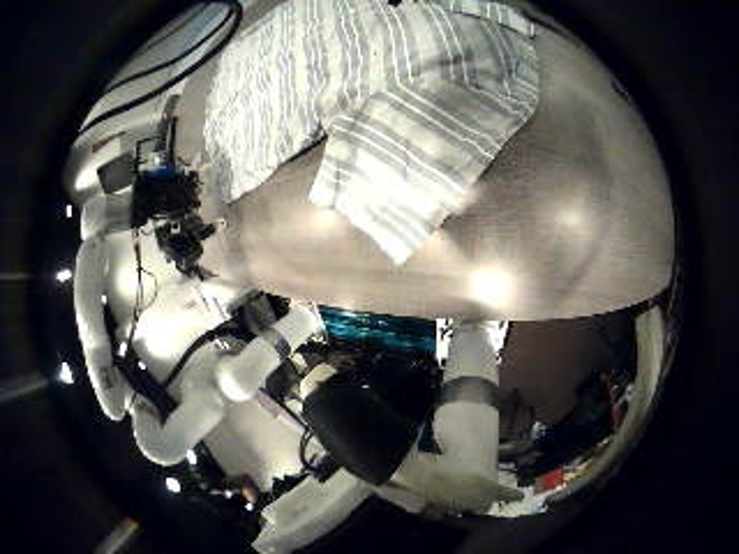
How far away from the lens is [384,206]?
19.7 centimetres

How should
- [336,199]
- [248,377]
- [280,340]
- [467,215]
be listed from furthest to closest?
[280,340], [248,377], [336,199], [467,215]

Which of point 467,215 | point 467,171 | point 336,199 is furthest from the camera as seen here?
point 336,199

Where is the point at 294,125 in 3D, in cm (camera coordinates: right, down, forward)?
(-9.5, -20.4, 18.6)

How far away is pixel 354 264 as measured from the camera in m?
0.262

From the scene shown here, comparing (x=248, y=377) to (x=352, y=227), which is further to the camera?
(x=248, y=377)

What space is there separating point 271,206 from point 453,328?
1.394ft

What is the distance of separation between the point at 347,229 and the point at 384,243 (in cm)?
6.1

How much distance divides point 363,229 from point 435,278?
0.111 meters

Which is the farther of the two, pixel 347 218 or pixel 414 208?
pixel 347 218

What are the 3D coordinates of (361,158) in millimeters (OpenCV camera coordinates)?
(-2, -136, 184)

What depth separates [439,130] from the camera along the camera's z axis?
135 mm

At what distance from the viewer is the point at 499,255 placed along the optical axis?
16.4 cm

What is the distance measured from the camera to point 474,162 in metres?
0.130

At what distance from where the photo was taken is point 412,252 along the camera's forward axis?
202 millimetres

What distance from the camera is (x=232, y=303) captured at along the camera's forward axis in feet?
4.630

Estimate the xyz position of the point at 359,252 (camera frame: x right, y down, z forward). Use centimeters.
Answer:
(-0.6, -2.9, 25.0)

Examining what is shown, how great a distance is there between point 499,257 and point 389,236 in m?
0.133

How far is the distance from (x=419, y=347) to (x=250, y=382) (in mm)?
403

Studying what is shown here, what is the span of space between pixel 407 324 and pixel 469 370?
0.576 feet

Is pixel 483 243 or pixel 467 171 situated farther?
pixel 483 243

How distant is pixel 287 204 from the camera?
273mm

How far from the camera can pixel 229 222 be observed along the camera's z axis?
0.394m
